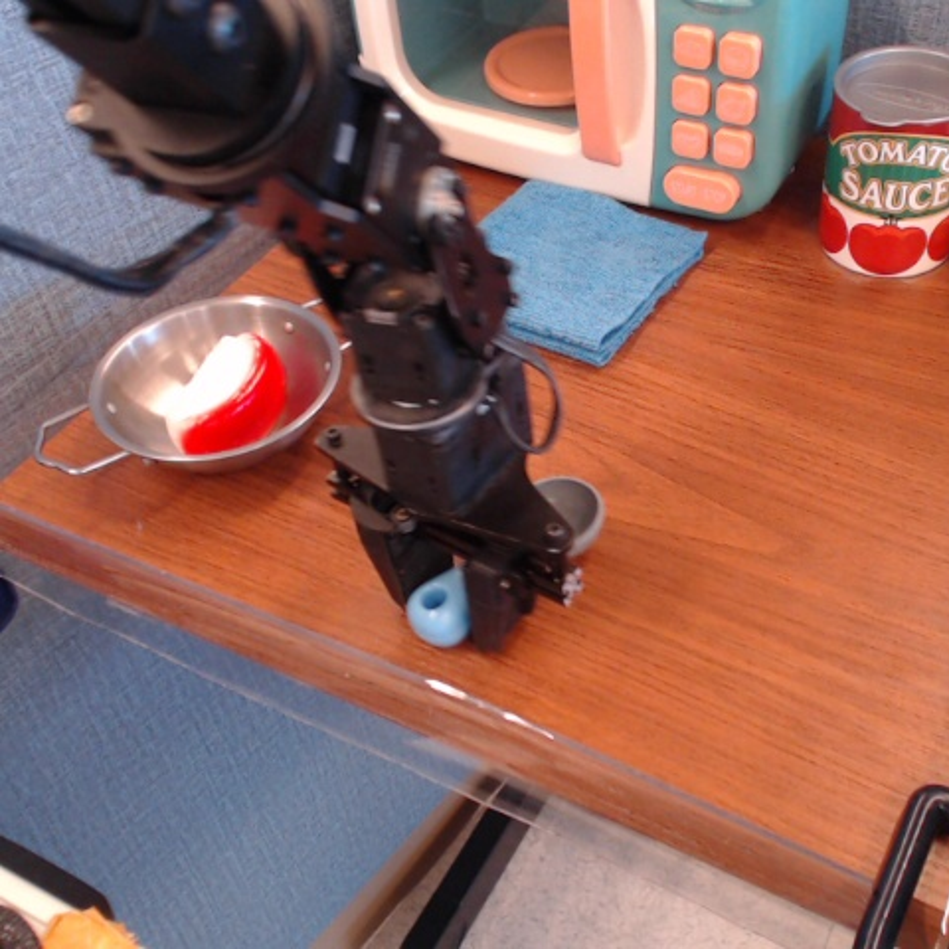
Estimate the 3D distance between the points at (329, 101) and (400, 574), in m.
0.22
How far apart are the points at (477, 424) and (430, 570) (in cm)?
8.7
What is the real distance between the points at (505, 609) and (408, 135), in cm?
16.7
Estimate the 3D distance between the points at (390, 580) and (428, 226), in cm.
16.1
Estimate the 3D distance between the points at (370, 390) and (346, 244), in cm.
6.8
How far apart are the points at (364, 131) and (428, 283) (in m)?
0.06
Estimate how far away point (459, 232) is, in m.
0.33
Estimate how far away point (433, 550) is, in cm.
44.1
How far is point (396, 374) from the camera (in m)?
0.35
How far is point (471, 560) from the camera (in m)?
0.40
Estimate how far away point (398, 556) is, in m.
0.42
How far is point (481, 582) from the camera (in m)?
0.39
